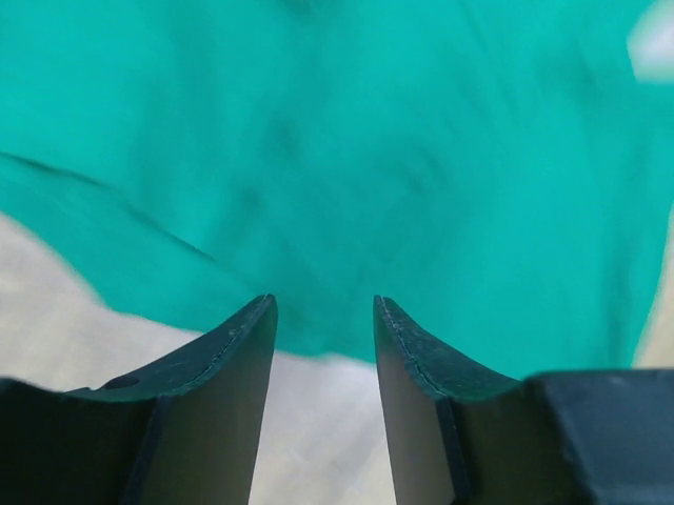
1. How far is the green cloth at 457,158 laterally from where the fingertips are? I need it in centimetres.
Something like 6.4 cm right.
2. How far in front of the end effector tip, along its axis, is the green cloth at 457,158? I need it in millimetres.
About 85 mm.
